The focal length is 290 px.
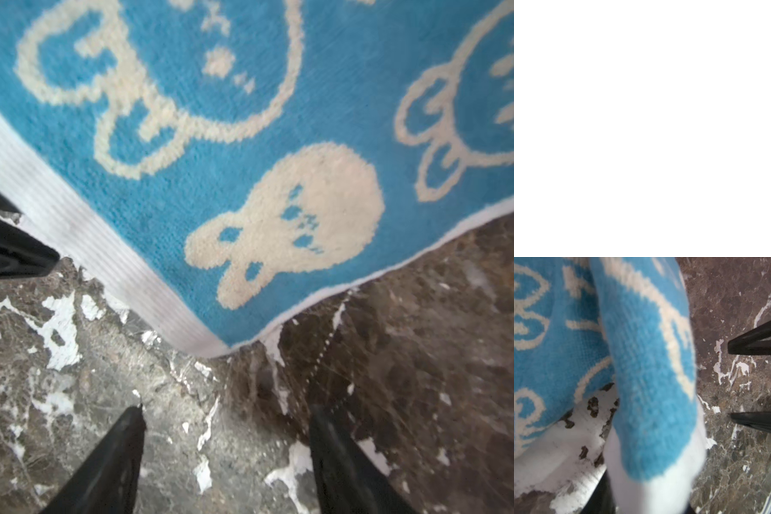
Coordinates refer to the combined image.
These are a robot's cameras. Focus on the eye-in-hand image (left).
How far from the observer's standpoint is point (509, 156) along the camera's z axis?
0.116 meters

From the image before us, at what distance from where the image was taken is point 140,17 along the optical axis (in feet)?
0.201

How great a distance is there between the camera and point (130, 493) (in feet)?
0.259

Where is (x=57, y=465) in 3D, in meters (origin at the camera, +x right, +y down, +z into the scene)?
(-0.105, 0.102, 0.138)

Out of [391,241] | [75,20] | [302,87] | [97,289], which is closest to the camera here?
[75,20]

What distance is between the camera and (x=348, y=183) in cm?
10.6

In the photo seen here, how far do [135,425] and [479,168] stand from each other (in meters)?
0.145

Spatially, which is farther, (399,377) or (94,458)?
(399,377)

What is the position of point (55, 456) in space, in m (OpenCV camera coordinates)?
(-0.106, 0.098, 0.139)

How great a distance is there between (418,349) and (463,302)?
2.5 cm

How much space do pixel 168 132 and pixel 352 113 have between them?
5.7 cm

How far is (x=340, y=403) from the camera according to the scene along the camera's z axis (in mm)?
127

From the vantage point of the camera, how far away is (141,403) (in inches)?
5.35

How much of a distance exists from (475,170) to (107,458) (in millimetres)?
148

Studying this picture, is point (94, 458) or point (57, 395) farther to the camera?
point (57, 395)

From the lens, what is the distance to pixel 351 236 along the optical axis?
0.117 meters

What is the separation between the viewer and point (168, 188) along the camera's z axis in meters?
0.081

